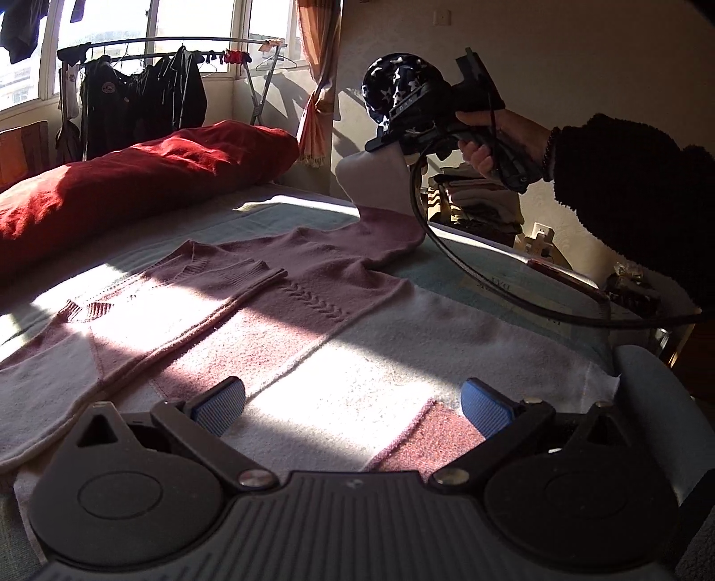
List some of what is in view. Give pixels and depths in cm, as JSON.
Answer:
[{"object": "pale blue-green bedspread", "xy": [439, 277], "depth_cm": 42.7}, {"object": "dusty-pink knitted sweater", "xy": [250, 304], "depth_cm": 32.0}]

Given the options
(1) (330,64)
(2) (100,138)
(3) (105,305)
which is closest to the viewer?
(3) (105,305)

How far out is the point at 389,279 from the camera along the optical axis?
38.9cm

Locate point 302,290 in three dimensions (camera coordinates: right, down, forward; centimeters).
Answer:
(-5.5, -1.2, 35.3)

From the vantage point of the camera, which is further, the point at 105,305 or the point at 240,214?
the point at 240,214

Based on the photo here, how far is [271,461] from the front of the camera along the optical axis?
0.182m

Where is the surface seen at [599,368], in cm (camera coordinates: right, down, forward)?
(25.6, 6.9, 27.4)

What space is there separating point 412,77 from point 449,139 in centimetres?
70.0

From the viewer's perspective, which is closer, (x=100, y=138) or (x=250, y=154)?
(x=250, y=154)

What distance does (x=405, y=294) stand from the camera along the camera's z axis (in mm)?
370

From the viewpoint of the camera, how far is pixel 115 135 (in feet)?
3.262

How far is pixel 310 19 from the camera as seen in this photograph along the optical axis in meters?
1.379

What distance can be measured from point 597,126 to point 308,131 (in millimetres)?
1972

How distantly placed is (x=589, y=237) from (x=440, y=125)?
1296 millimetres

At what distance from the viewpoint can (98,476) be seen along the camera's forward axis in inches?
1.86

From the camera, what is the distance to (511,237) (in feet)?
3.358

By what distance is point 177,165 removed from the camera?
63.0 cm

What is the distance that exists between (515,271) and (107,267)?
635mm
